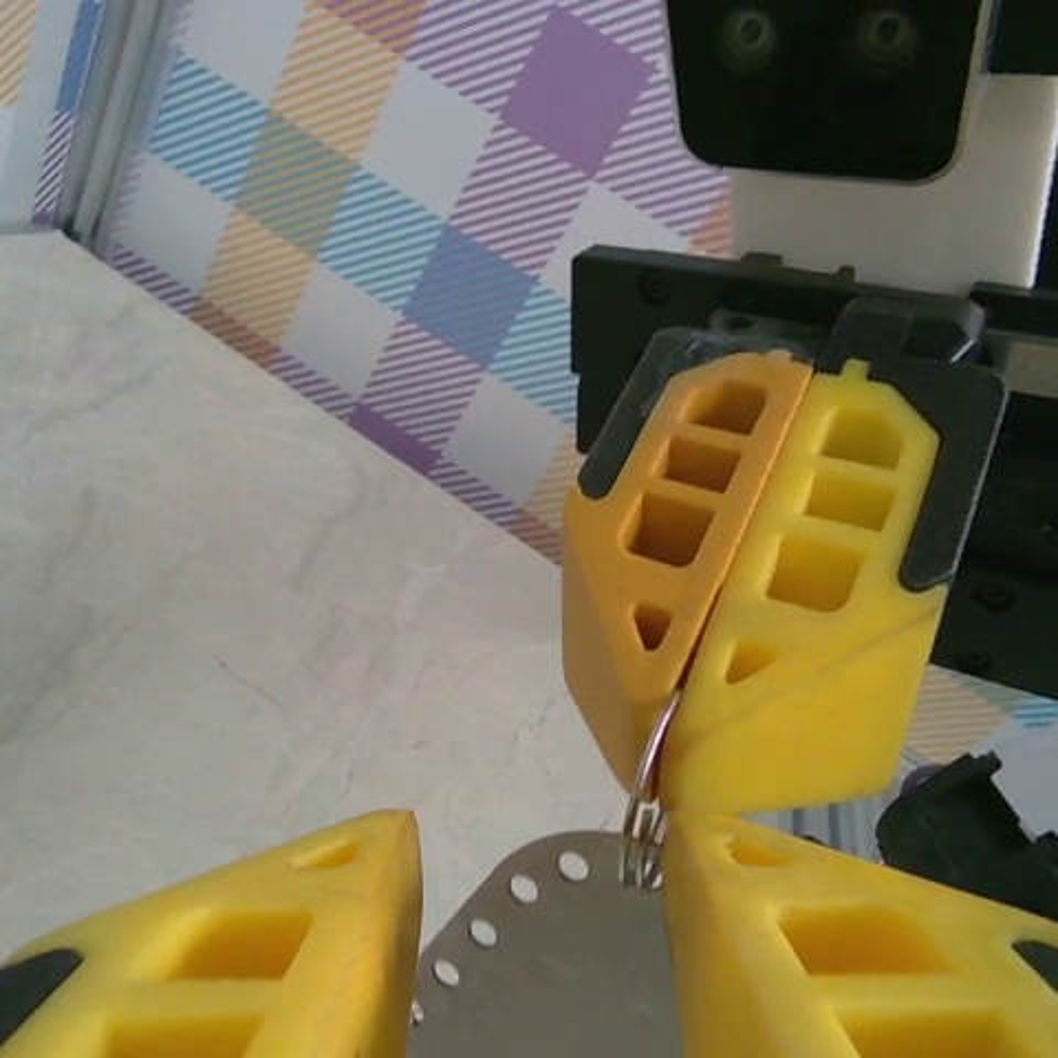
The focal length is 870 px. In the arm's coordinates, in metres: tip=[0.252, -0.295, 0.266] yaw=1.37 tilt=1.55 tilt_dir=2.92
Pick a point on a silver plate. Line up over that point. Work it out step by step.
Silver plate: pixel (574, 981)
Where the gripper would land: (445, 985)
Offset right in the picture: about 0.014 m
Offset up in the picture: about 0.001 m
Picture right, in the arm's axes = (cos(yaw), sin(yaw)) = (cos(1.37), sin(1.37)) = (0.199, 0.980)
Picture up, in the arm's axes = (-sin(yaw), cos(yaw)) = (-0.980, 0.199)
Move = offset right * picture right + offset up * picture up = 0.014 * (0.199, 0.980) + 0.001 * (-0.980, 0.199) = (0.002, 0.014) m
New position = tip + move = (0.252, -0.295) + (0.002, 0.014) = (0.254, -0.281) m
Distance to move = sqrt(0.002^2 + 0.014^2) = 0.014 m
Already lined up (within 0.02 m)? 0.014 < 0.02, so yes
